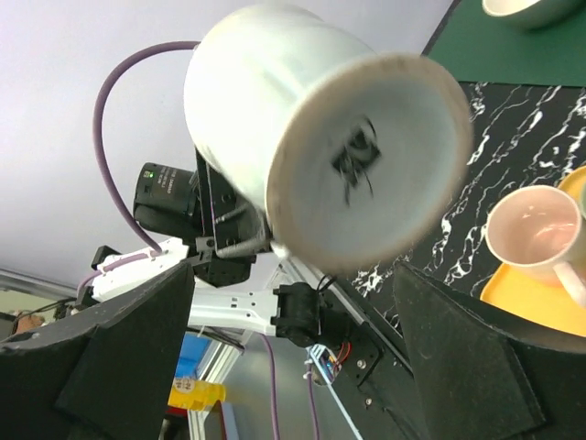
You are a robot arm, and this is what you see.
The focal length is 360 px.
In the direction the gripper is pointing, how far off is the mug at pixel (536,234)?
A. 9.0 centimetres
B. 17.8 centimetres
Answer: B.
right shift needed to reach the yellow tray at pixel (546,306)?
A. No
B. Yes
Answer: B.
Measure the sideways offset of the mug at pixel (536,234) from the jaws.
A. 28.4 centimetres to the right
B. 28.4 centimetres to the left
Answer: A.
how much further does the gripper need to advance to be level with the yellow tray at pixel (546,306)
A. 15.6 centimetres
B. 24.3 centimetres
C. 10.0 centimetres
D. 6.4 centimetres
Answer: C.
